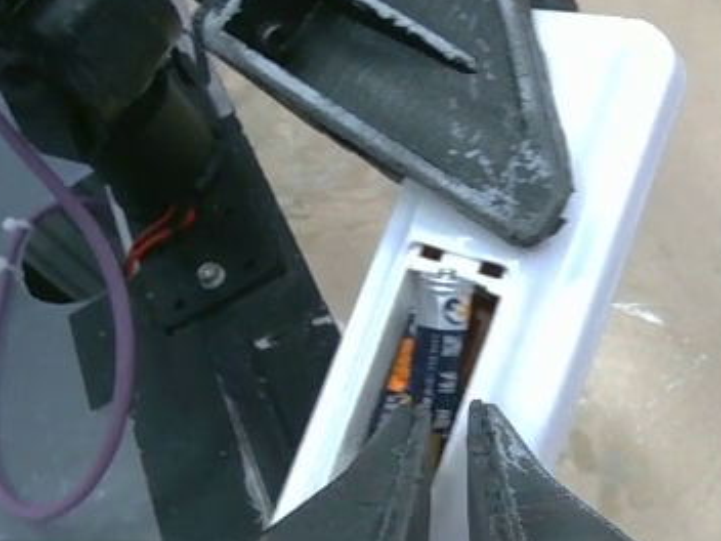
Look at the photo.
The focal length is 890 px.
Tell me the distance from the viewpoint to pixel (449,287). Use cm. 16.2 cm
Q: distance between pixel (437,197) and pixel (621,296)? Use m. 0.227 m
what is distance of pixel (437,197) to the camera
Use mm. 171 mm
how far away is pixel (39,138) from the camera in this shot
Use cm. 42.9 cm
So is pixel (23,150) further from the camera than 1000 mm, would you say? no
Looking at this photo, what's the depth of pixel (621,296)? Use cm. 37.4 cm
